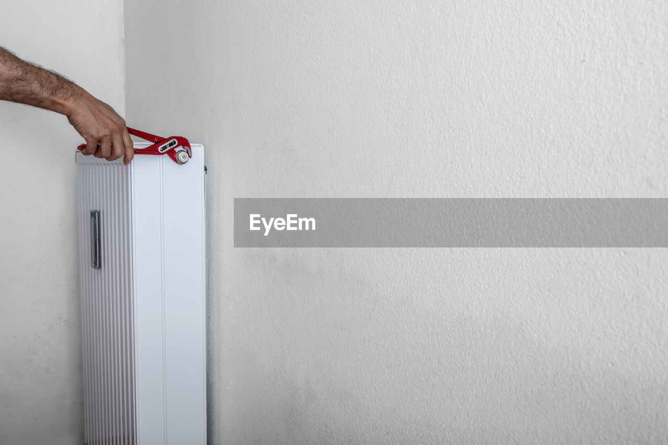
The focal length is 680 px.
Judging true size, the larger of the red tool grip and the metal bracket on radiator is the red tool grip.
Straight-line distance, the red tool grip at (161, 145) to the metal bracket on radiator at (95, 239): 0.3 metres.
